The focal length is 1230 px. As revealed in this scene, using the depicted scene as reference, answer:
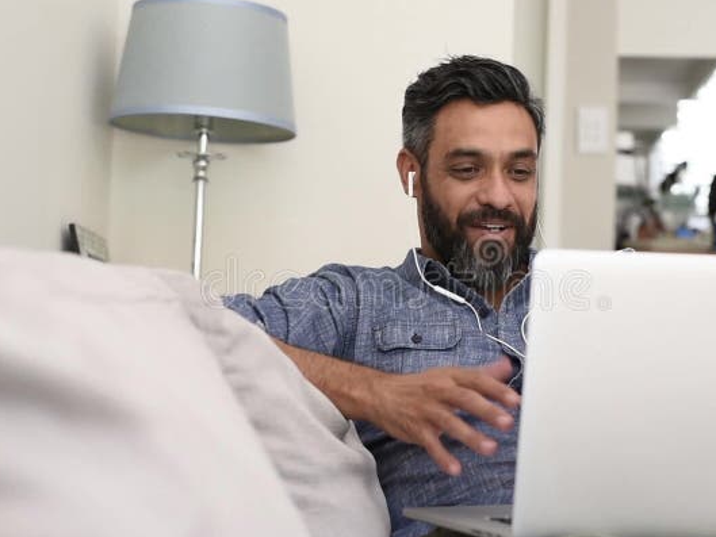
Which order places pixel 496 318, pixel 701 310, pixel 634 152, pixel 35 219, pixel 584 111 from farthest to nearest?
pixel 634 152 → pixel 584 111 → pixel 35 219 → pixel 496 318 → pixel 701 310

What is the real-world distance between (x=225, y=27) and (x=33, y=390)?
191 cm

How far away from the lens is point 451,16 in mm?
2829

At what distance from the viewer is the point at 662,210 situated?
4.80 m

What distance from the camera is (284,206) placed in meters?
2.84

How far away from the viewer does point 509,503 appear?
1.63m

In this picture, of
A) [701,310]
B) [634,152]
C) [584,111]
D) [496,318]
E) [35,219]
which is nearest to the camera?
[701,310]

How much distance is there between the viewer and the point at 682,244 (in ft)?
14.0

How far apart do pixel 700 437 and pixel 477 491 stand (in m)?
0.45

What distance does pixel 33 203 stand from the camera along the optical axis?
221 cm

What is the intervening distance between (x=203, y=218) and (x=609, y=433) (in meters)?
1.63

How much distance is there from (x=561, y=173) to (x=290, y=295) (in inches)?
82.4

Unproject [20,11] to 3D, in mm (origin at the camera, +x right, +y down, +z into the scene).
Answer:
(-572, -437, 2113)

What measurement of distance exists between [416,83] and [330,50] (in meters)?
0.79

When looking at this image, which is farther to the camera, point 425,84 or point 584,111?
point 584,111

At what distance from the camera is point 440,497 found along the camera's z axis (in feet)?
5.36

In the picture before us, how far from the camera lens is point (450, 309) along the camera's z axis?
1.85 meters

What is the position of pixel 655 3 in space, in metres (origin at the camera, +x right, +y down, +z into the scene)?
(1.04, -0.92, 4.24)

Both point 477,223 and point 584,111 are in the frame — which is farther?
point 584,111

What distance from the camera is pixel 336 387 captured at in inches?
61.4

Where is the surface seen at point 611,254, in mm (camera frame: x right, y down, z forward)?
(243, -13, 1173)

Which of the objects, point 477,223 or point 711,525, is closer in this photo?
point 711,525

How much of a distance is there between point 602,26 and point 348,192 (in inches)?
60.7
